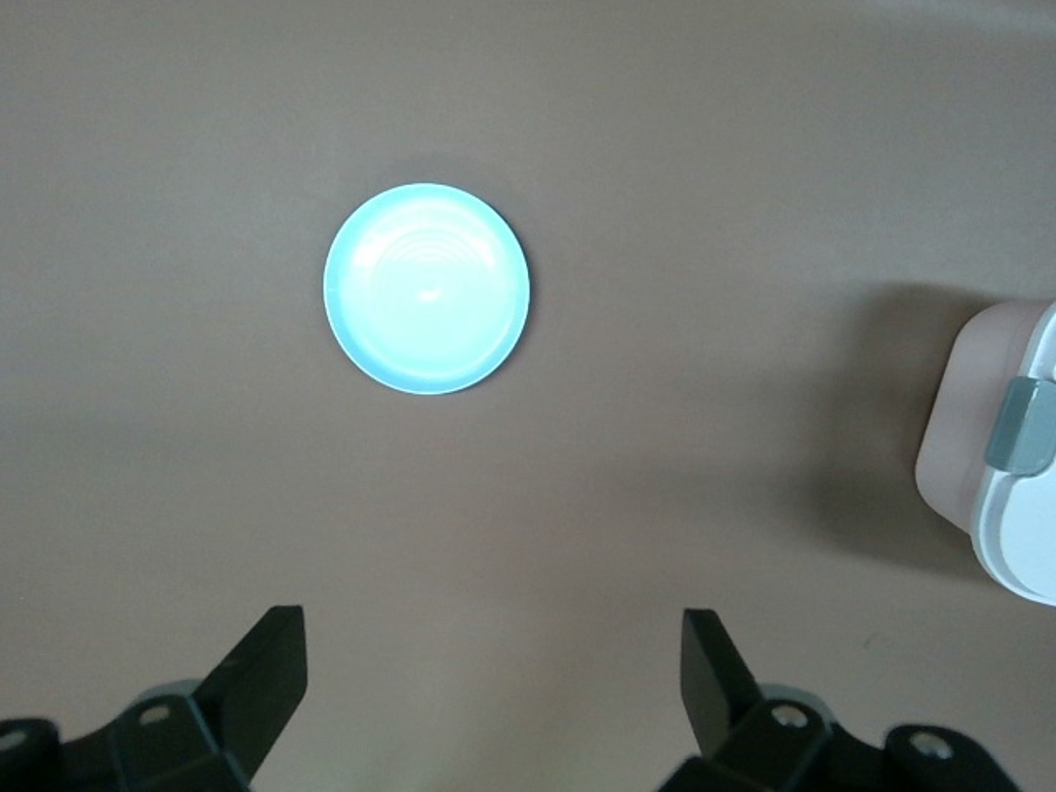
Can you see whether the white lidded box near (1010, 495) or the light blue plate near (428, 289) is farther from the camera?
Answer: The light blue plate
Does the width of the light blue plate near (428, 289) exceed 0.11 m? Return a boolean.
Answer: True
